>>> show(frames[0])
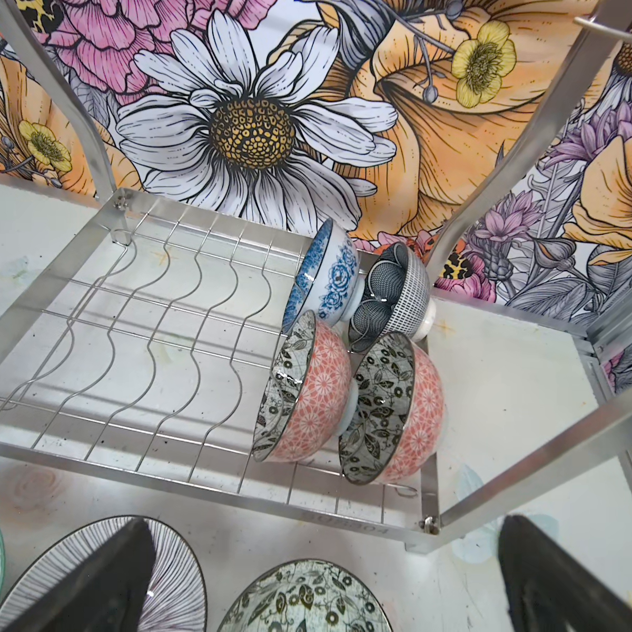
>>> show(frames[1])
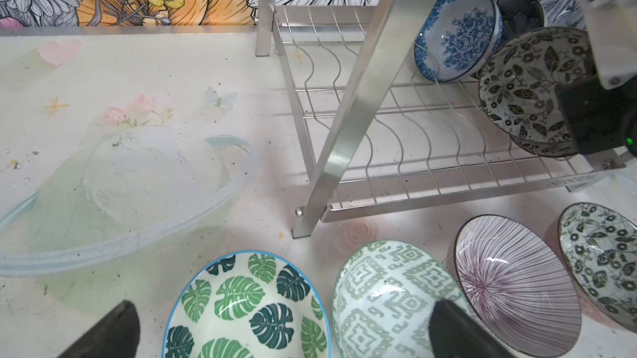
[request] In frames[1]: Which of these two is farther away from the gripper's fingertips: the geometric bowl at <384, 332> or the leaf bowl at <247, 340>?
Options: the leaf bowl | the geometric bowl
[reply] the geometric bowl
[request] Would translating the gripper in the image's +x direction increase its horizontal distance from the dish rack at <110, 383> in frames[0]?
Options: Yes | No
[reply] Yes
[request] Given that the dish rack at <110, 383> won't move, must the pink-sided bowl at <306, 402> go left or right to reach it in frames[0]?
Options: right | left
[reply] left
